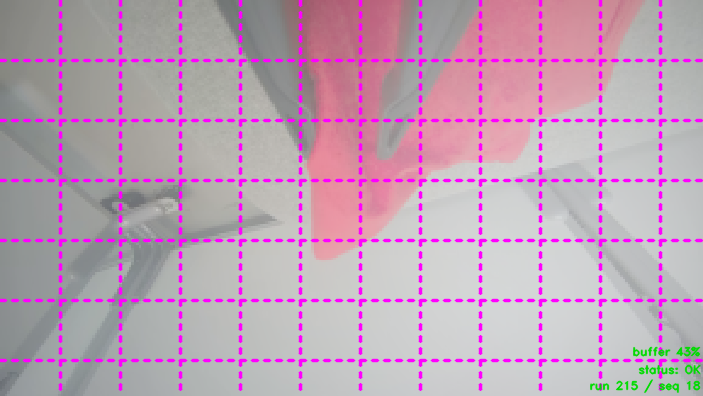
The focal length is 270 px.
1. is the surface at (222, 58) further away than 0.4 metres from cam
No
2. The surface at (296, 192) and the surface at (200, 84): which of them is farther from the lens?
The surface at (296, 192)
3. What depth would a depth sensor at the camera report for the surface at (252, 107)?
0.220 metres
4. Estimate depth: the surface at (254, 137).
0.240 metres
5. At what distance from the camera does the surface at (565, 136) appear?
0.244 metres
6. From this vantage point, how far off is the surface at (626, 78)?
0.205 metres
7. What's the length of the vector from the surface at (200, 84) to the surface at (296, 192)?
0.129 metres
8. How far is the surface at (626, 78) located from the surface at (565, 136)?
0.060 metres
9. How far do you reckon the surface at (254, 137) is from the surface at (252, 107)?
0.028 metres
